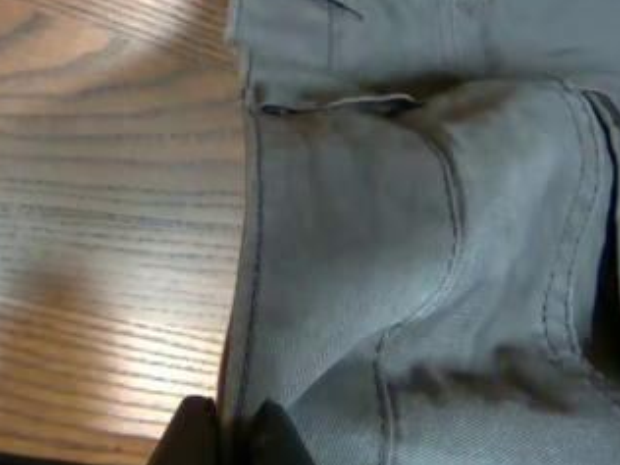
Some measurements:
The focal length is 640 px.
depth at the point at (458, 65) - 26 centimetres.
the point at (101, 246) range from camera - 27 centimetres.
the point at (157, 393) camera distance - 31 centimetres.
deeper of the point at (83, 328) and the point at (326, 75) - The point at (83, 328).
